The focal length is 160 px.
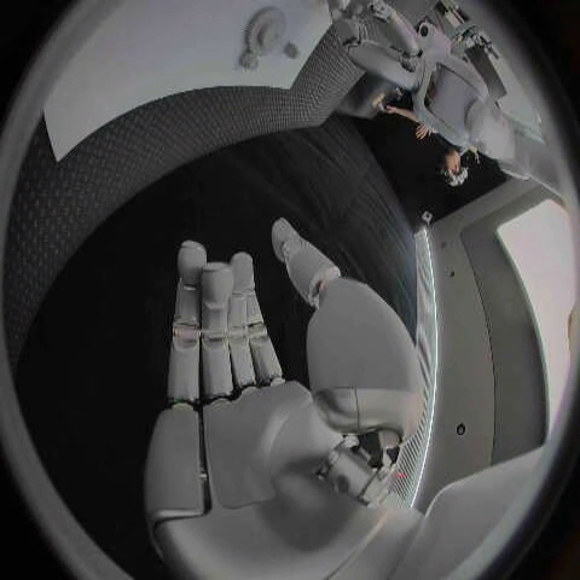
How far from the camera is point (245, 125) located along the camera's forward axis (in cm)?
27.1

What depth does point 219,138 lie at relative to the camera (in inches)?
9.58

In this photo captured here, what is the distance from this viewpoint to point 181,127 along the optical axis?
0.520 feet

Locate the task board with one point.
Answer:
[157, 62]

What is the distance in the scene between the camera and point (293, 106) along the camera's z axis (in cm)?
33.1

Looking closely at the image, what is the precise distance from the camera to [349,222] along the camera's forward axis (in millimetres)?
1237

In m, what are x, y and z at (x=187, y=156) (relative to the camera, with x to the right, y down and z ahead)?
(-0.166, -0.183, 0.214)

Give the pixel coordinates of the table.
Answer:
(145,206)

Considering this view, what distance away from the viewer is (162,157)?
0.556 feet

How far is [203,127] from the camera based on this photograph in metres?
0.192

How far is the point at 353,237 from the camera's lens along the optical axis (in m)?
1.227
